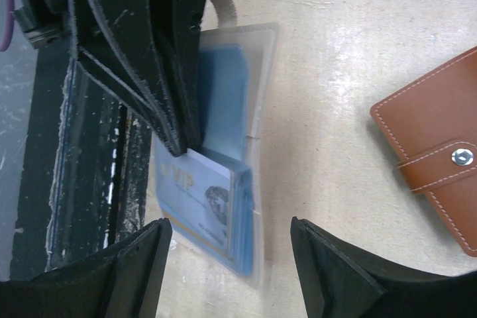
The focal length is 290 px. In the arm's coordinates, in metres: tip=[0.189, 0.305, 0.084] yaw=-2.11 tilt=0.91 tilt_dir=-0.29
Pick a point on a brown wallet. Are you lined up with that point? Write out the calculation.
Brown wallet: at (452, 159)
Going straight down, the gripper lands at: (236, 211)
Error right in the image ≈ 0.117 m
Error up in the image ≈ 0.028 m
Image right, in the arm's axes = (cos(yaw), sin(yaw)) = (cos(-2.11), sin(-2.11)) = (-0.513, -0.858)
Image up, in the arm's axes = (-sin(yaw), cos(yaw)) = (0.858, -0.513)
Move = error right * image right + error up * image up = 0.117 * (-0.513, -0.858) + 0.028 * (0.858, -0.513) = (-0.036, -0.115) m
New position = tip + move = (0.189, 0.305) + (-0.036, -0.115) = (0.153, 0.190) m
Length of the move = sqrt((-0.036)^2 + (-0.115)^2) = 0.121 m
Lined up (within 0.02 m)? 0.121 >= 0.02, so no
